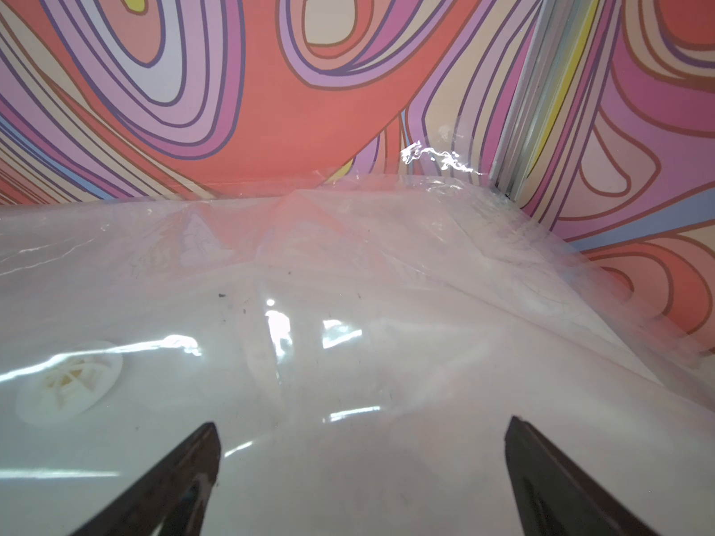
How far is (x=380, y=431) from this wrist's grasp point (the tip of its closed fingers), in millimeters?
102

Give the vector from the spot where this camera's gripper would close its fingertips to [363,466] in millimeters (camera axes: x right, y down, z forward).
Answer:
(-1, 55, 77)

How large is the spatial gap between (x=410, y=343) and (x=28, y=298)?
0.314m

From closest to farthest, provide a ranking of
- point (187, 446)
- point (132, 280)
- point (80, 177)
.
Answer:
point (187, 446), point (132, 280), point (80, 177)

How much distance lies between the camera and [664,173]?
9.47 inches

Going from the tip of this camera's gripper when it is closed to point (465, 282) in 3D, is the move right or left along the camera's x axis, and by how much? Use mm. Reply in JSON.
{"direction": "right", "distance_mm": 100}

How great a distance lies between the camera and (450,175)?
17.92 inches

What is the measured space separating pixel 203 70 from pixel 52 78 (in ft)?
0.500

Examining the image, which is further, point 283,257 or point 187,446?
point 283,257

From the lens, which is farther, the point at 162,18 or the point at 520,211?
the point at 520,211

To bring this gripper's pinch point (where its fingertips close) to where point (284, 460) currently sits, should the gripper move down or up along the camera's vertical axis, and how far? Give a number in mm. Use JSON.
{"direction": "down", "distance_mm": 53}

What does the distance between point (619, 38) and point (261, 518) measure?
44.5 centimetres

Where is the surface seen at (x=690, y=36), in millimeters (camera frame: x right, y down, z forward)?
(249, -161, 213)

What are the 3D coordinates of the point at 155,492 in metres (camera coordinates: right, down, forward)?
(-0.045, 0.047, 0.069)

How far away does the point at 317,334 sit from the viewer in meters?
0.238

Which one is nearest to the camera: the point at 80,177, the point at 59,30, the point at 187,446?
the point at 187,446

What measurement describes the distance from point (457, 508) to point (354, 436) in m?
0.066

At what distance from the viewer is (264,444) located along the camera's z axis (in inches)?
7.10

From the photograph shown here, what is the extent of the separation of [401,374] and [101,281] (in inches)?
10.70

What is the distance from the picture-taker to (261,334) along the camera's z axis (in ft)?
0.778

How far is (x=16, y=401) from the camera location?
0.195 m

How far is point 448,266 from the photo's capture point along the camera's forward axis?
0.302m

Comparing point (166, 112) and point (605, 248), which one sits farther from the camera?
point (166, 112)

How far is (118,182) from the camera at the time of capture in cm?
39.9

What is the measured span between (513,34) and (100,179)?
53.7 cm

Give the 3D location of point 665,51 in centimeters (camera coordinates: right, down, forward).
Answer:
(24.8, -16.2, 23.0)

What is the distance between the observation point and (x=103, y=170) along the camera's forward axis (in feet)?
1.274
